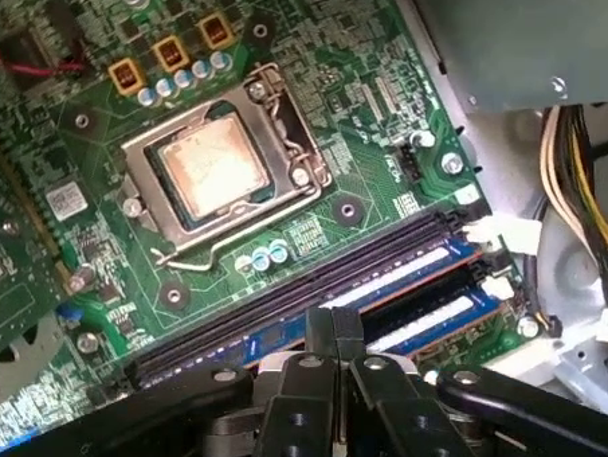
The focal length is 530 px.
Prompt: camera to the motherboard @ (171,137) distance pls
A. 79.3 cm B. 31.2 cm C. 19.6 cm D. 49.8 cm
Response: C. 19.6 cm

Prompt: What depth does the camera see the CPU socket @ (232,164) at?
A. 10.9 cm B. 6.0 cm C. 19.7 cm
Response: C. 19.7 cm

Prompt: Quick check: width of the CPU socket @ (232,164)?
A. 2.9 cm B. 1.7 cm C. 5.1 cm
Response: C. 5.1 cm

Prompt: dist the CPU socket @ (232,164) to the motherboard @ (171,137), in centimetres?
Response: 2.5 cm

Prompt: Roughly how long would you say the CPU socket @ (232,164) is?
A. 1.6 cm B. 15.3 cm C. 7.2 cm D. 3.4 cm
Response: C. 7.2 cm

